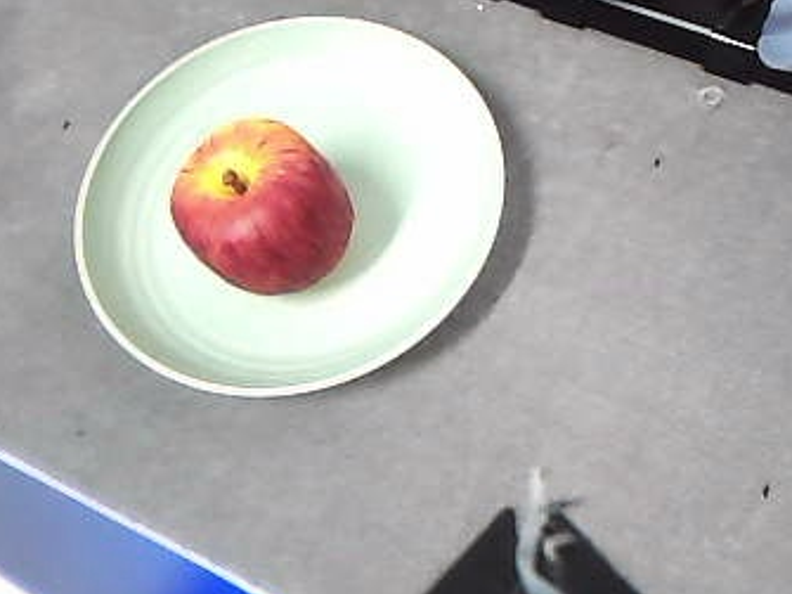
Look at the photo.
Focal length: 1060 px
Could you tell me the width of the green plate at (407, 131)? 19.5 cm
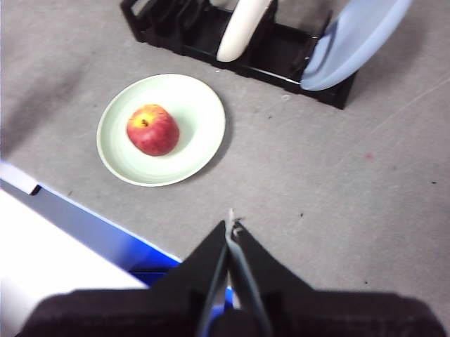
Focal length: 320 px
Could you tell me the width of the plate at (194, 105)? 20.2 cm
